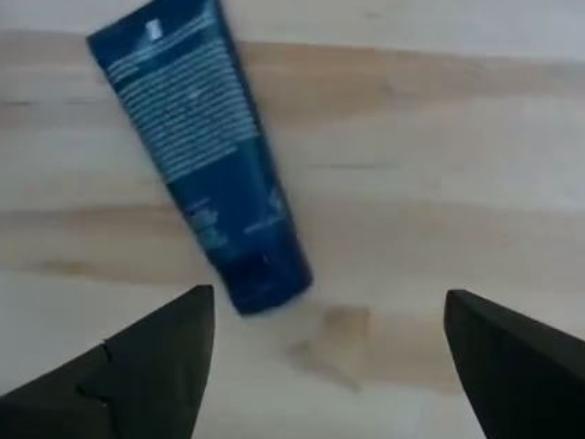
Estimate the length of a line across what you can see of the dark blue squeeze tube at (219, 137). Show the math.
True size ≈ 10.4 cm
Endpoints: (146, 5), (304, 289)
Size in pixels = √((304 − 146)² + (289 − 5)²) = 325 px
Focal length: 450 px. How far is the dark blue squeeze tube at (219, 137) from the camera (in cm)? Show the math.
Distance = focal length × true size ÷ size in pixels = 450 × 10.4 ÷ 325 = 14.4 cm
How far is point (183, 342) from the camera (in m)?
0.083
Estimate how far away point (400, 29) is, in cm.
13.8
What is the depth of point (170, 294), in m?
0.182
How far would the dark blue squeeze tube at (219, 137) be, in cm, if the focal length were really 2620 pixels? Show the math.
Distance = focal length × true size ÷ size in pixels = 2620 × 10.4 ÷ 325 = 83.8 cm
